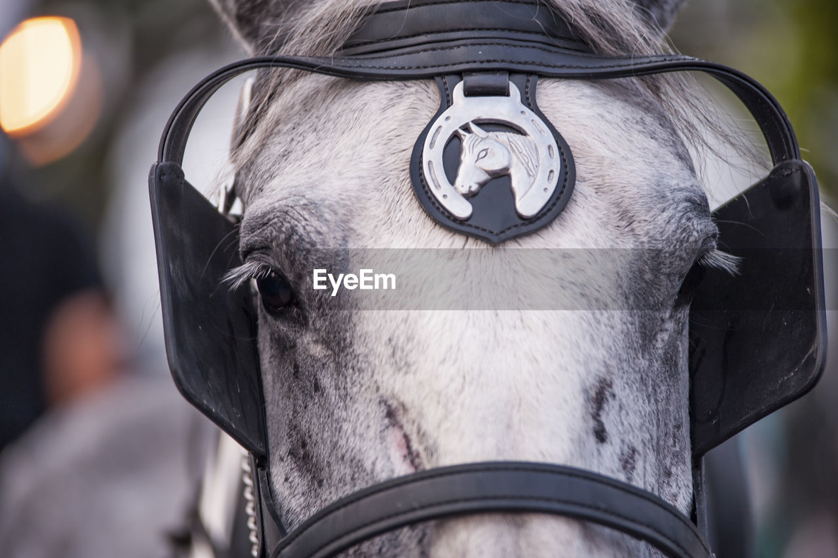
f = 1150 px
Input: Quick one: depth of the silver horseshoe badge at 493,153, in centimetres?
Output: Roughly 55.4 cm
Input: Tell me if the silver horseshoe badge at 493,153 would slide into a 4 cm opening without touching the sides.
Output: No
